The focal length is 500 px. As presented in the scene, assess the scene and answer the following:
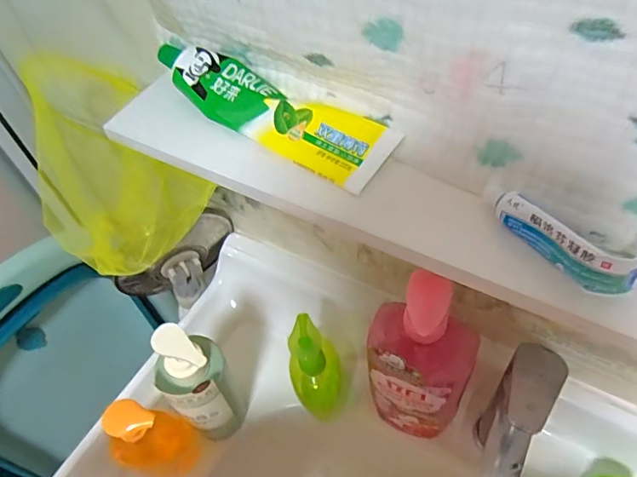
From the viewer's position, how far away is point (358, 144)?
34.4 centimetres

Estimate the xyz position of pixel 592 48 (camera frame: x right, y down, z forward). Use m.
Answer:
(0.132, -0.091, 0.242)

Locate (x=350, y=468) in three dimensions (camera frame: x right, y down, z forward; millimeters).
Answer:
(38, 273, 596)

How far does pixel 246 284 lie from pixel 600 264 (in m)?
0.492

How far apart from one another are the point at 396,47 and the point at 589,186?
5.36 inches

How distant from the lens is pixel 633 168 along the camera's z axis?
27.2 centimetres

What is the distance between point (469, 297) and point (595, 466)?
0.230 m

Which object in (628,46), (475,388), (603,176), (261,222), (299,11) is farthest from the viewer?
(261,222)

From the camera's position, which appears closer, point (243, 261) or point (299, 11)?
point (299, 11)

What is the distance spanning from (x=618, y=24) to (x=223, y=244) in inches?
21.08

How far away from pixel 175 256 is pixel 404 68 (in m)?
0.416

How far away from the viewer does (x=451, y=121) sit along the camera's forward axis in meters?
0.315

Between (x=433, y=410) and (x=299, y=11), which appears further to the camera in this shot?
(x=433, y=410)

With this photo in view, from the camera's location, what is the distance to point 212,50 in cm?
39.2

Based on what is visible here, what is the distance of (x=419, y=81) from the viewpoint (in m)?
0.307

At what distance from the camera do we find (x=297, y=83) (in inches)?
14.71

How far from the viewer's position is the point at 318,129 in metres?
0.352

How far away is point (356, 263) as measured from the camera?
0.577m

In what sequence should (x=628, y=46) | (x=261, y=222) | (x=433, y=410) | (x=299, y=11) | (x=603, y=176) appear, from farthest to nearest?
(x=261, y=222) → (x=433, y=410) → (x=299, y=11) → (x=603, y=176) → (x=628, y=46)

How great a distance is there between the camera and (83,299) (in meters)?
0.925

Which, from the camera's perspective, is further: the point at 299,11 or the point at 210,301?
the point at 210,301

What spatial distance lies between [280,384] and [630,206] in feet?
1.500

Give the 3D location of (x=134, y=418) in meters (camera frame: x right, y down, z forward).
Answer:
(-0.170, 0.166, 0.464)
